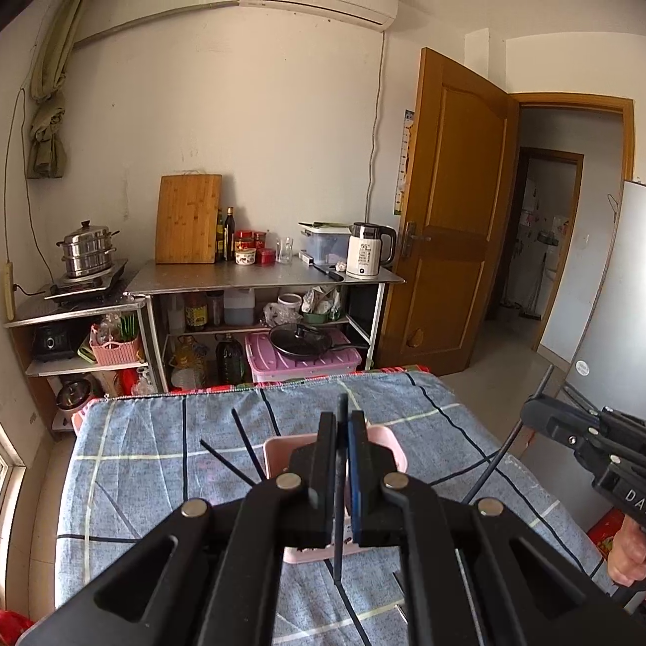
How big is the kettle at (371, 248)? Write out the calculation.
True span ≈ 23.3 cm
Endpoints: (369, 277), (374, 224)
Span in the image = sqrt((374 - 369)^2 + (277 - 224)^2) = 53 px
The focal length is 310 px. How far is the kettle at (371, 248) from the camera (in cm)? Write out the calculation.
Distance from the camera = focal length * true span / span in the image = 310 * 23.3 / 53 = 136.3 cm
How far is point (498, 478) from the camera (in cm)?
44.1
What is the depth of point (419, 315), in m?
1.70
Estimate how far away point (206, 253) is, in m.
1.34
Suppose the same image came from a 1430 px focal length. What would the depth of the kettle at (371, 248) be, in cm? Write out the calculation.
Distance from the camera = focal length * true span / span in the image = 1430 * 23.3 / 53 = 628.7 cm
